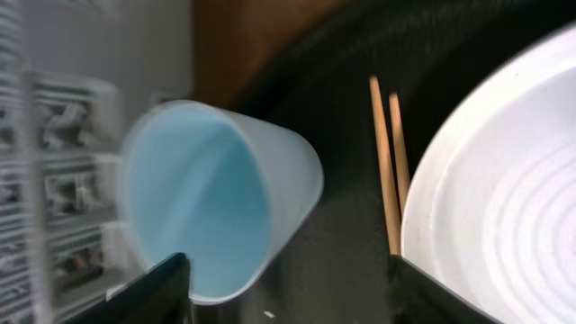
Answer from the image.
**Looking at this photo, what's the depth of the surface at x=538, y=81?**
127 millimeters

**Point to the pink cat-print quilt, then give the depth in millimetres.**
not in view

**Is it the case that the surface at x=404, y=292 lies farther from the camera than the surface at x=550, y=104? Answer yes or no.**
no

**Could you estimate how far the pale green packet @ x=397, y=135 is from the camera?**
not found

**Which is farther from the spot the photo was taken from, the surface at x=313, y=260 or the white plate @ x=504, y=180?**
the surface at x=313, y=260

